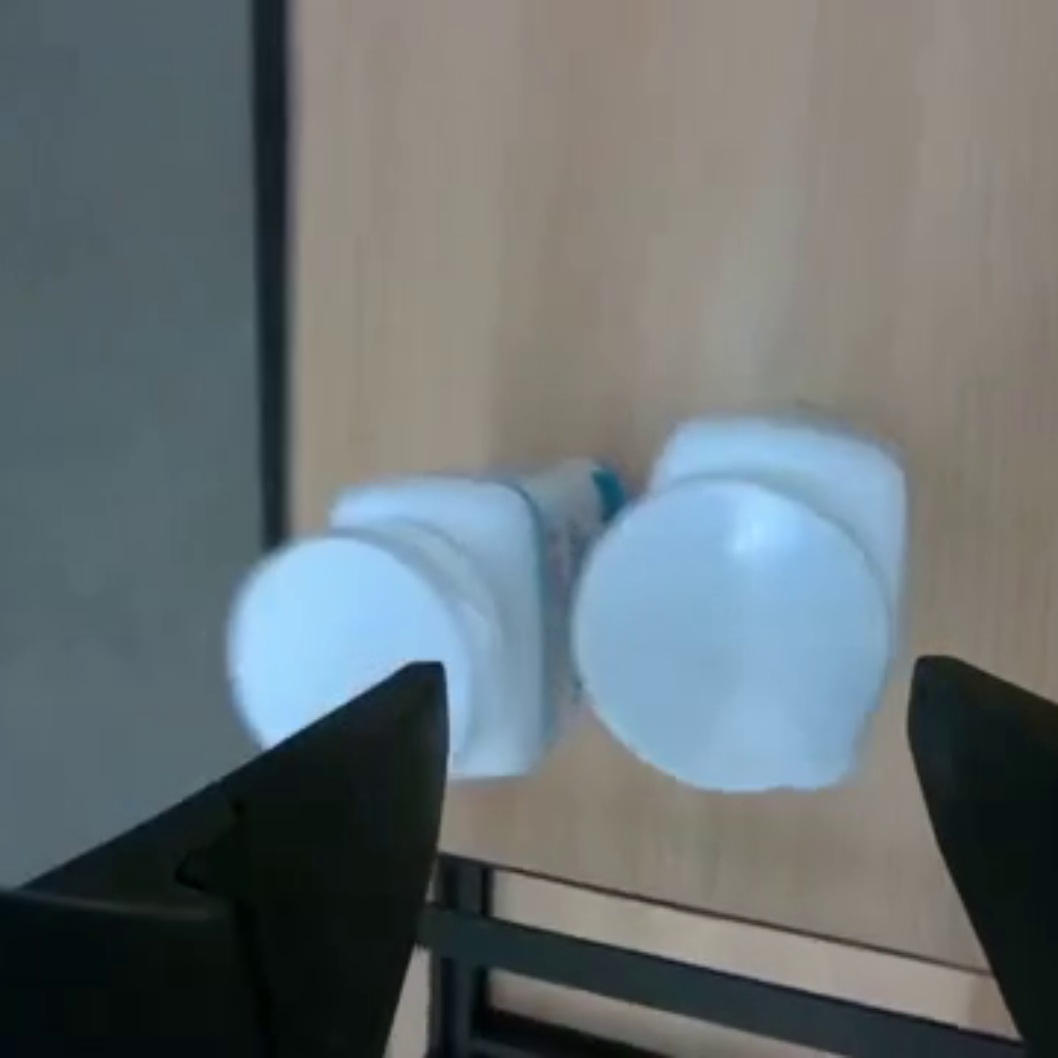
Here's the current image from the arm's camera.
Not the length, the width: how wide is the round white cap at column 736, row 618? In millimeters, please. No need to be exact. Format: JSON
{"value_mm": 39}

From where this photo was taken, how far away is the white bottle at column 436, row 574? In millimeters, please. No need to be exact. Format: JSON
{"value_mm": 127}

How far off is the round white cap at column 736, row 618 from whoever took this picture? In millimeters, please. No need to be exact. Format: JSON
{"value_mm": 117}

